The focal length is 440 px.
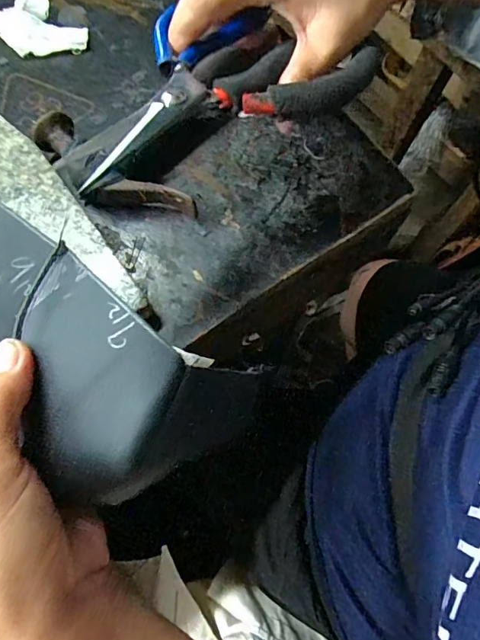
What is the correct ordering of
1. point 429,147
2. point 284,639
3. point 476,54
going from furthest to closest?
point 429,147 > point 476,54 > point 284,639

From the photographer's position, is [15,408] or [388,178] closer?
[15,408]

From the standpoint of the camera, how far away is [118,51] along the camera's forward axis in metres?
0.355

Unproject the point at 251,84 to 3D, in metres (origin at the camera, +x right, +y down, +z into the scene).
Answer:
(0.005, -0.120, 0.231)

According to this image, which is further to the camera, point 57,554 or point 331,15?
point 331,15

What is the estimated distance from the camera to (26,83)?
1.131 feet

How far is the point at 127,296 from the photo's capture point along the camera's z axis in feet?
0.857

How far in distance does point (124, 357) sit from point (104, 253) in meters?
0.116

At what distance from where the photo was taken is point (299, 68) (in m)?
0.237

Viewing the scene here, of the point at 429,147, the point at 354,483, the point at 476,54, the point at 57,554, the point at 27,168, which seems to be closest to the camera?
the point at 57,554

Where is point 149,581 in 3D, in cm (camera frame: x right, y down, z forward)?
(-9.5, 27.5, 45.5)

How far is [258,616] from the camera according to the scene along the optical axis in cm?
41.0

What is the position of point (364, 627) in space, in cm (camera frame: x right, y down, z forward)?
(8.8, 21.8, 31.3)

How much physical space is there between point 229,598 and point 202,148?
405 mm

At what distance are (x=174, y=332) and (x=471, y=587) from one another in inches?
7.69

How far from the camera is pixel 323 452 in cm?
35.4

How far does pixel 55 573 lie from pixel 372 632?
25.6 cm

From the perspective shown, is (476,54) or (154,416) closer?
(154,416)

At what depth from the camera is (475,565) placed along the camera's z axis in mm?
200

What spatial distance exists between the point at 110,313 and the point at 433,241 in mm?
893

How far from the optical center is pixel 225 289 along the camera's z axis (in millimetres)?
282

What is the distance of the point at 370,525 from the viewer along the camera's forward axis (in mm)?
311
